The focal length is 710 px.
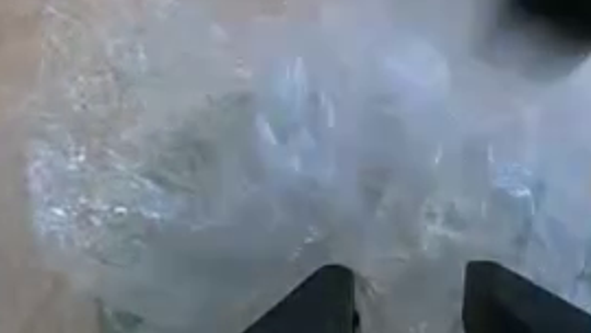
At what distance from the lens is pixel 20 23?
0.842ft

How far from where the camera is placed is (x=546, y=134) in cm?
27.0

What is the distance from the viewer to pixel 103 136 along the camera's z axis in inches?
9.14

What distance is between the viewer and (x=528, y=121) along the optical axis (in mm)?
272

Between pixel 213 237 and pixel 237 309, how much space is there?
25mm

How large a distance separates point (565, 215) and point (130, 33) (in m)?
0.17

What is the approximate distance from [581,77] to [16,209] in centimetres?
22.4

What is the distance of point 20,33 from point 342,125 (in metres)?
0.12

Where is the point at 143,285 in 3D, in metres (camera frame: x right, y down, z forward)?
(-0.043, 0.034, 0.202)

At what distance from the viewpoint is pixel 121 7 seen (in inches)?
10.67

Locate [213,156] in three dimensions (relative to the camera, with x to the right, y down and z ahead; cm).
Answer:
(-2.7, -0.3, 23.4)

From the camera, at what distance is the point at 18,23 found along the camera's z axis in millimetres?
257

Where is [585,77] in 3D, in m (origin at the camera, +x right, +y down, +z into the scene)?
(0.123, -0.037, 0.295)

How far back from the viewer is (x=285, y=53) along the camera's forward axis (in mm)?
271

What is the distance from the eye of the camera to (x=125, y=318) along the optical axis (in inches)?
7.68

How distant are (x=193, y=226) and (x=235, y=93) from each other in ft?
0.19

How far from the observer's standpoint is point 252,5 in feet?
0.93

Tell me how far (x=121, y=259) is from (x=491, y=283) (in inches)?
5.36
